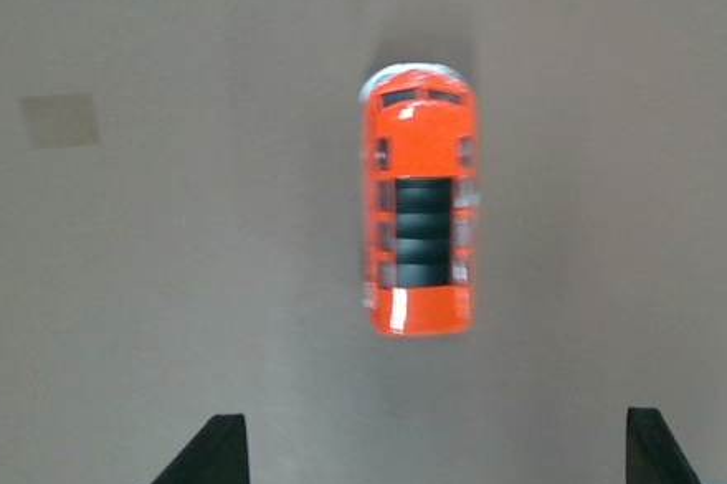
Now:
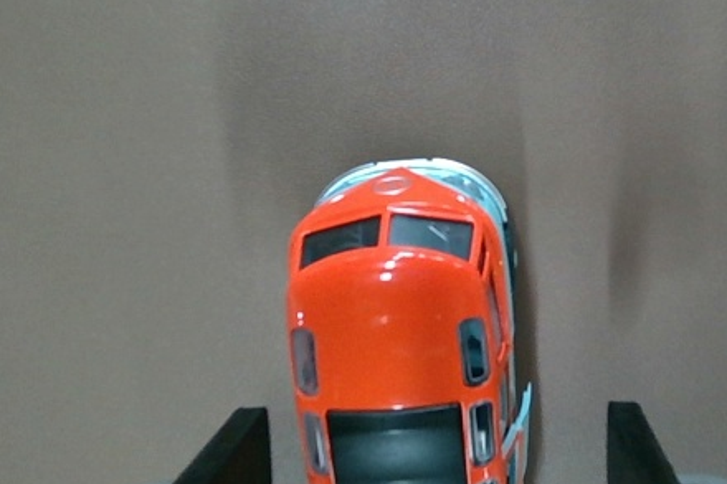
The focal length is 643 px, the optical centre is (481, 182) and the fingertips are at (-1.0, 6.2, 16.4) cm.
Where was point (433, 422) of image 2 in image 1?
[442, 185]
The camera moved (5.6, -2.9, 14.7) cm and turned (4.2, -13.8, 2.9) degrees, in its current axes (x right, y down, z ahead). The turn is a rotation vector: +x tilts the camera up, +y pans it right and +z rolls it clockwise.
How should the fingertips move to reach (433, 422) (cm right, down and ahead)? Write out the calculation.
Match in image 1: (442, 185)
Lens distortion: small
Corrected for the turn = (442, 185) rotated by (-4.2, 13.8, -2.9) degrees = (600, 231)
Parallax in y = 231 - 422 = -191 px
Pixels from centre = 231 - 182 = 49 px
Depth = (focal length * move down - pixels from centre * move ahead) / parallax = (643 * (-2.9) - 49 * 14.7) / (-191) = (-1864.7 - 720.3) / (-191) = -2585 / (-191) = 13.5 cm
Right of the camera = (x - centre x) * depth / focal length = (433 - 481) * 13.5 / 643 = -1.0 cm
Down from the camera = (y - centre y) * depth / focal length = (422 - 182) * 13.5 / 643 = 5.0 cm
From the fingertips = (right, down, depth) - fingertips = (-1.0, 5.0, 13.5) - (-1.0, 6.2, 16.4) = (0.0, -1.2, -2.9) cm
Would the fingertips close on that exact spot? maybe
